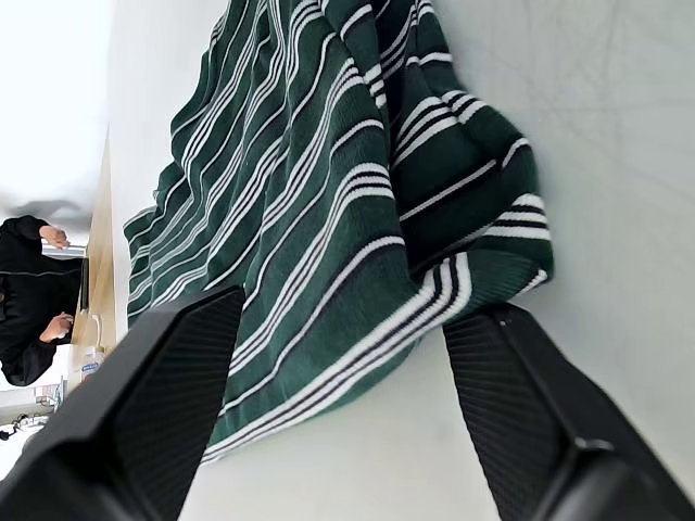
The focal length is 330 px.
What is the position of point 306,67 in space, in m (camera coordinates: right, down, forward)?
(-0.018, -0.086, 0.134)

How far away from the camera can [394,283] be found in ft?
0.282

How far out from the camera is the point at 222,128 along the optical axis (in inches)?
9.07

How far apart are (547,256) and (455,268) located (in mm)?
25

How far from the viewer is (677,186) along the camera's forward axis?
0.234 ft

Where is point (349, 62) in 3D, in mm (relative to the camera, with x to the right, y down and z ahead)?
(-1, -75, 113)

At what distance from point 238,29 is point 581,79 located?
8.89 inches

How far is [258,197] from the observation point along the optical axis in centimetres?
18.1

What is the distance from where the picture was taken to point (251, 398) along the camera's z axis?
16.8cm

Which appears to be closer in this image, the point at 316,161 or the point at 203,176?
the point at 316,161

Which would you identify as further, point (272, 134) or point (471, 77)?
point (272, 134)

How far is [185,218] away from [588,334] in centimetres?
27.7

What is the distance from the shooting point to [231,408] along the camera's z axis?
185mm

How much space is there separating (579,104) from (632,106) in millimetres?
12

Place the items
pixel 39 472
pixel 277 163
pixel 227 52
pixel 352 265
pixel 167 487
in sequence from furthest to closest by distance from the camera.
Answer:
pixel 227 52 > pixel 277 163 > pixel 352 265 > pixel 167 487 > pixel 39 472

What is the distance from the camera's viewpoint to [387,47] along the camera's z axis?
0.365ft

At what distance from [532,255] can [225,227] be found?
179 mm

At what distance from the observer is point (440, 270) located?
7.7cm

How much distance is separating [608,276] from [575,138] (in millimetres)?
36

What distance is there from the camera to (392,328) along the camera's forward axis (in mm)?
87

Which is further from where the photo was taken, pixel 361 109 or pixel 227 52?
pixel 227 52

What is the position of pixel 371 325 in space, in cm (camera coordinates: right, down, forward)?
(0.6, 1.3, 9.2)

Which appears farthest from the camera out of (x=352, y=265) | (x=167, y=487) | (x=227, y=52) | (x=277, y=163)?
(x=227, y=52)
